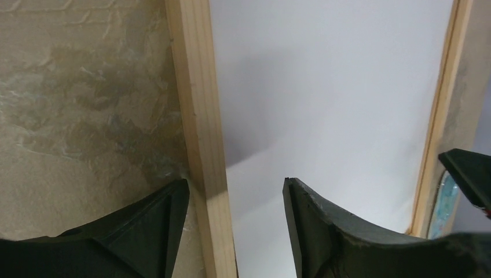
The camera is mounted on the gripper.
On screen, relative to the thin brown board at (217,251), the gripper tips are higher.
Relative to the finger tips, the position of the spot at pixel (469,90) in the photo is higher.
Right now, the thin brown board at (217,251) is 0.048 metres from the gripper tips.
